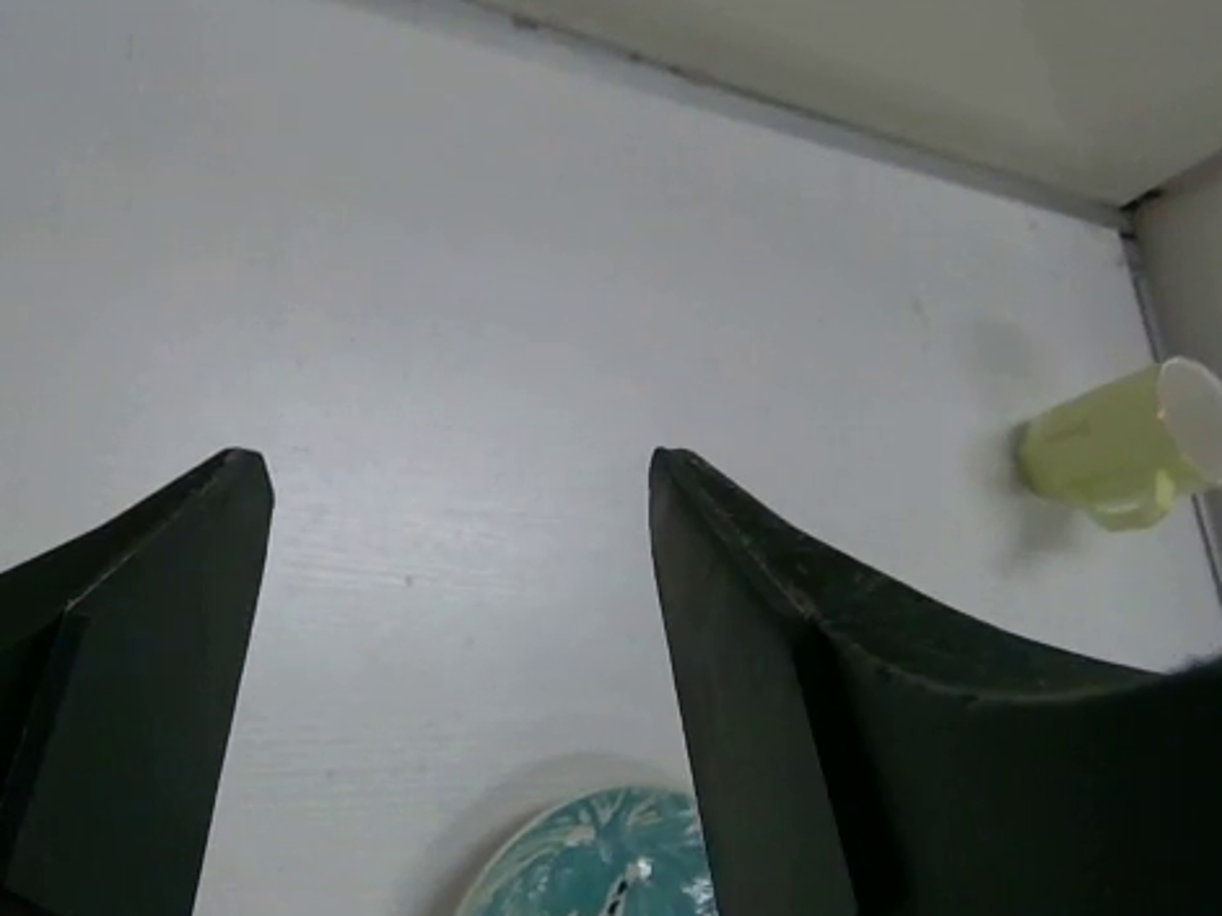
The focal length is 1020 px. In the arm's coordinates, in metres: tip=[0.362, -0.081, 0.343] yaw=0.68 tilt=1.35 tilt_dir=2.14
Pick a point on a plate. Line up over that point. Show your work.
Plate: at (603, 880)
Spot straight below the gripper: (148, 698)
Gap right in the picture ≈ 0.209 m
Gap up in the picture ≈ -0.072 m
Picture right, in the arm's axes = (cos(yaw), sin(yaw)) = (cos(0.68), sin(0.68)) = (0.778, 0.629)
Picture up, in the arm's axes = (-sin(yaw), cos(yaw)) = (-0.629, 0.778)
Move = gap right × picture right + gap up × picture up = 0.209 × (0.778, 0.629) + (-0.072) × (-0.629, 0.778) = (0.208, 0.075) m
Target = tip + move = (0.362, -0.081) + (0.208, 0.075) = (0.570, -0.006) m
Distance to move = √(0.208² + 0.075²) = 0.221 m
Lined up before moving (within 0.02 m)? 0.221 ≥ 0.02, so no
